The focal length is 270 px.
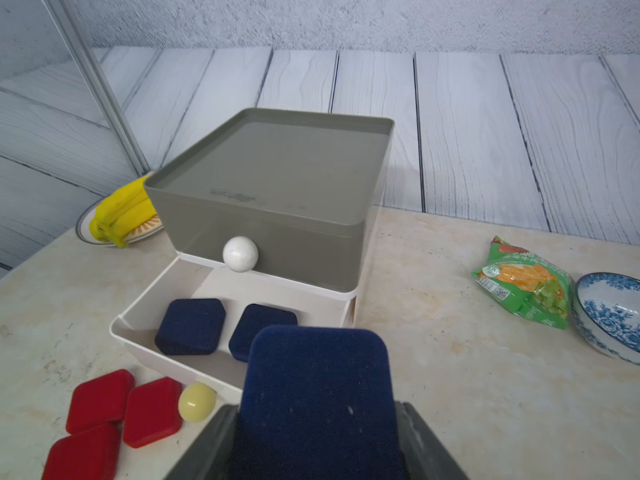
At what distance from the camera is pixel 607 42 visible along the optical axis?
14.74 inches

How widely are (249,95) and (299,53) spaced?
0.417ft

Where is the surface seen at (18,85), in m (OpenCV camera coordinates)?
(-0.573, -0.273, 0.515)

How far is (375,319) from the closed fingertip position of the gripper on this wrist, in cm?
29.8

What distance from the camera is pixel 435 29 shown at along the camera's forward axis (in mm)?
419

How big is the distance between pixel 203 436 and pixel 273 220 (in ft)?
0.52

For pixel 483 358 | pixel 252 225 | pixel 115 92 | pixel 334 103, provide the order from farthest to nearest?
1. pixel 115 92
2. pixel 334 103
3. pixel 483 358
4. pixel 252 225

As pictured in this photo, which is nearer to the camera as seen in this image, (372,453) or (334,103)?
(372,453)

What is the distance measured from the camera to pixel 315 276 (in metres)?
0.23

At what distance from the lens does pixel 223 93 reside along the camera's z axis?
561 millimetres

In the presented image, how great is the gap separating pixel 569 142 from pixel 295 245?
485 millimetres

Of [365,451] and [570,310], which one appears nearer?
[365,451]

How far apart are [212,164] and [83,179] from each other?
564 mm

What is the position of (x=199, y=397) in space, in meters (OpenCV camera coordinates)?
(-0.095, 0.115, 0.203)

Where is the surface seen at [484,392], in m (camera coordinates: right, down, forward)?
(0.189, 0.164, 0.305)

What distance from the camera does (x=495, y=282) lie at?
1.195 feet

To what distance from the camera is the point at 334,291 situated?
0.23 metres

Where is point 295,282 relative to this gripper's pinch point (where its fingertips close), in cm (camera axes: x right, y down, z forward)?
(-2.2, -1.8, 15.6)

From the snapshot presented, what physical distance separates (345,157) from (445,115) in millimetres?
306

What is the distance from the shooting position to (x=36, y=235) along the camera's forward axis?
532 mm

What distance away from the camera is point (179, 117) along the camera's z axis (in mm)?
623

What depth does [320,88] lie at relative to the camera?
0.51m

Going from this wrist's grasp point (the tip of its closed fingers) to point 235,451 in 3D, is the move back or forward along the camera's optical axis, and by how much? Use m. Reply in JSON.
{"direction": "back", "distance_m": 0.021}

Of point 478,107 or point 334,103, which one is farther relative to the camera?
point 334,103

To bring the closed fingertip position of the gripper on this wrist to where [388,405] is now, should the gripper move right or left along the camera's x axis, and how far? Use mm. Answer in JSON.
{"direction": "right", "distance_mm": 22}

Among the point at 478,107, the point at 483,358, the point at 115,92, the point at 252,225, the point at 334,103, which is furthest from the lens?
the point at 115,92

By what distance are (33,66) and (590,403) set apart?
101.4 centimetres
